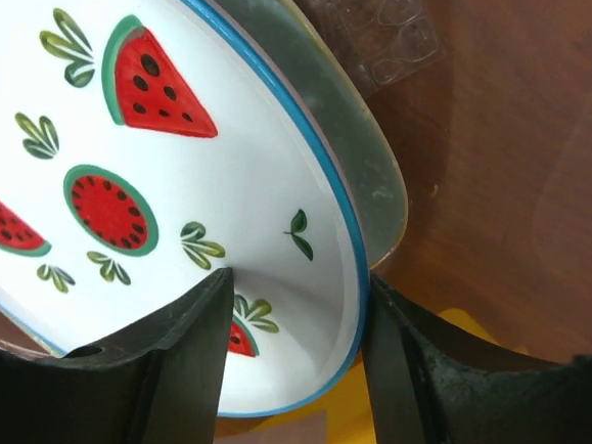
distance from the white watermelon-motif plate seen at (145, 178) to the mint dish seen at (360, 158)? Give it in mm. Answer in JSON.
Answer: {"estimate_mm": 76}
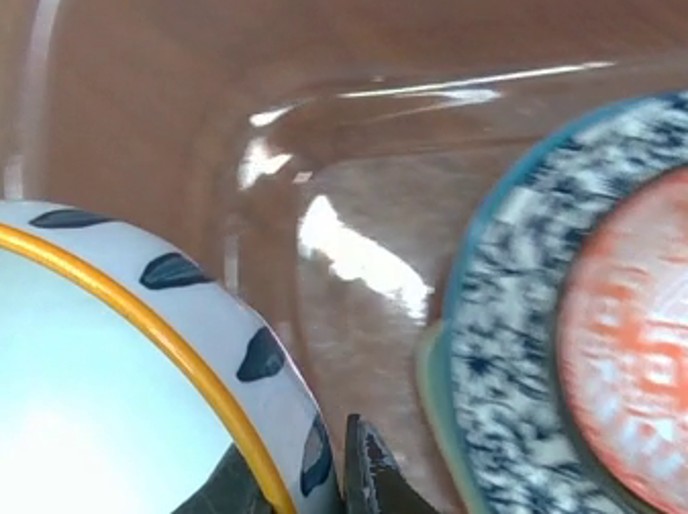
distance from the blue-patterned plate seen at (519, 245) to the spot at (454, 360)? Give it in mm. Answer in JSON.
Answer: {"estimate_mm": 53}
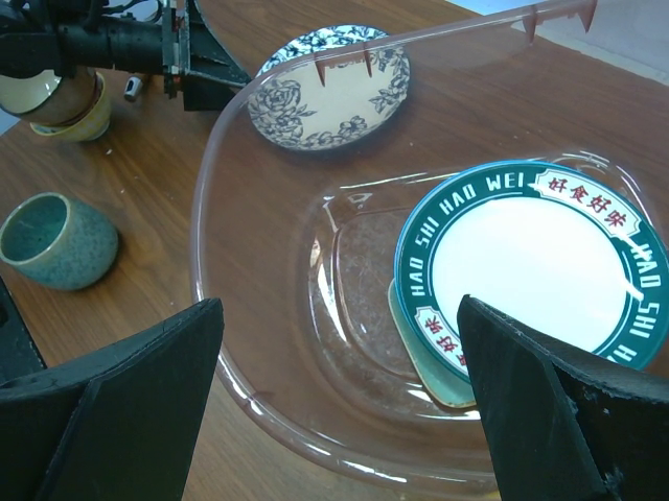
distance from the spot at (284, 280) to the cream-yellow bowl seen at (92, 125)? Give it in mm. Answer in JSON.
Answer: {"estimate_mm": 394}
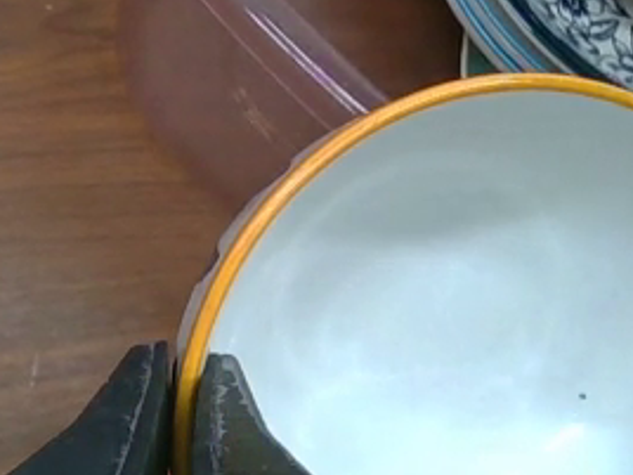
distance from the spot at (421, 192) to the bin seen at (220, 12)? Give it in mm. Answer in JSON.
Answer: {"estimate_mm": 84}
